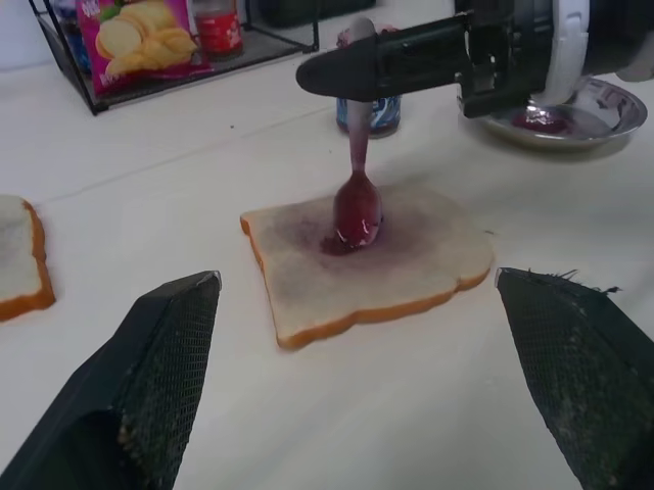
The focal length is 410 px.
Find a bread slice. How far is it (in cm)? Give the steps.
Pixel: (368, 255)
Edge pixels: (265, 282), (472, 221)
Apparent size = √((472 - 265)² + (282 - 221)²) = 216 px
Actual size ≈ 12.7 cm
Distance from the camera = focal length · actual size / apparent size = 410 · 12.7 / 216 = 24.1 cm
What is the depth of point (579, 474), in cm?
7.2
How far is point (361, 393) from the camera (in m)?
0.179
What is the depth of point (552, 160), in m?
0.312
